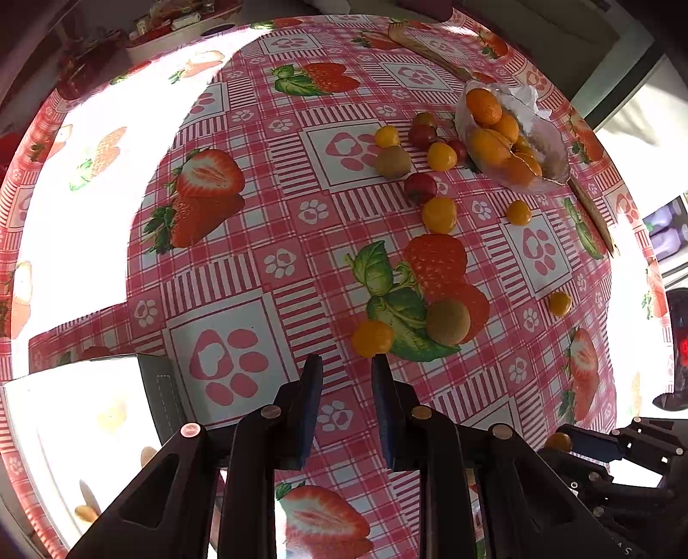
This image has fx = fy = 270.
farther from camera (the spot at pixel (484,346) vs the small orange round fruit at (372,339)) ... the spot at pixel (484,346)
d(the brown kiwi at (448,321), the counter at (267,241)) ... 11.5 centimeters
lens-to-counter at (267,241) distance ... 15.5 centimeters
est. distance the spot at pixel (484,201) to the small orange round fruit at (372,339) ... 14.9 centimeters
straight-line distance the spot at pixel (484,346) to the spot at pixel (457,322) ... 4.1 centimeters
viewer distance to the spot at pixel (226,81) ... 19.4 centimeters
